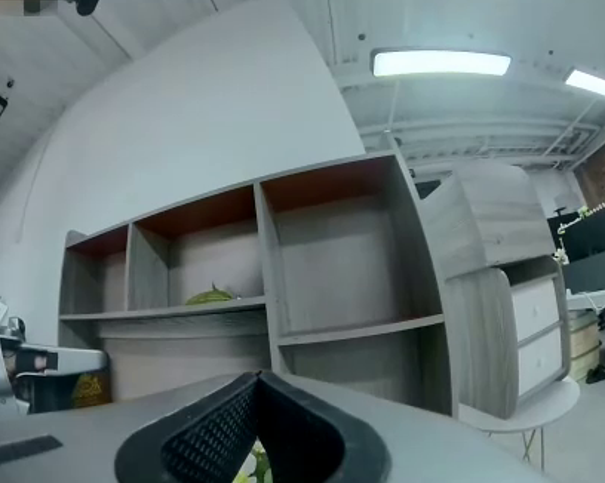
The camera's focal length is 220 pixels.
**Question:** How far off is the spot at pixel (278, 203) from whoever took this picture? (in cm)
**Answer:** That's 47.9 cm.

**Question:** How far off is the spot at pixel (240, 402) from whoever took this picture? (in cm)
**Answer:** That's 8.0 cm.

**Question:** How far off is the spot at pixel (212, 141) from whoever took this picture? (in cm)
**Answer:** That's 63.3 cm.

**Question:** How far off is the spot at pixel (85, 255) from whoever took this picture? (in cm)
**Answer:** That's 49.4 cm.

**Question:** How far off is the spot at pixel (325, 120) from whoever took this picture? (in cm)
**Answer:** That's 59.9 cm.

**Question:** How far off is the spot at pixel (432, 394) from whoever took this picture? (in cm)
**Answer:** That's 31.7 cm.

